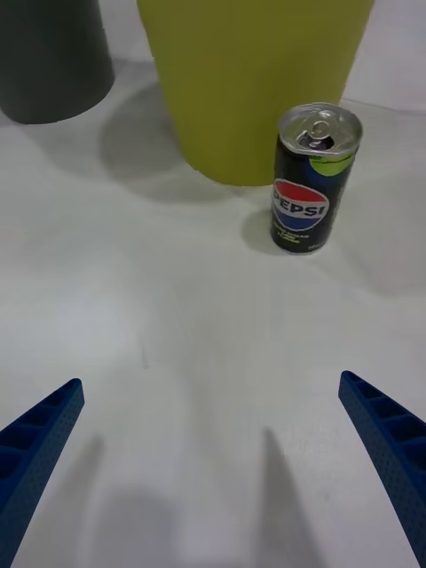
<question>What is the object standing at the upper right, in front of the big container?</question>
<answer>a soda can</answer>
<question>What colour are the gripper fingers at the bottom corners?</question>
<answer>The gripper fingers are dark blue.</answer>
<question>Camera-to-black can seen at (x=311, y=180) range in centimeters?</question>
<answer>22 cm</answer>
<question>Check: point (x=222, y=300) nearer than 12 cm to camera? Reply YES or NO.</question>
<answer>NO</answer>
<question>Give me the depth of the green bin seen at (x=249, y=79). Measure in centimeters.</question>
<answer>24 cm</answer>
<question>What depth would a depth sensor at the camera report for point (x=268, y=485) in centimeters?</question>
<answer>21 cm</answer>
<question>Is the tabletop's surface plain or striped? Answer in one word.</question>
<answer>Plain</answer>
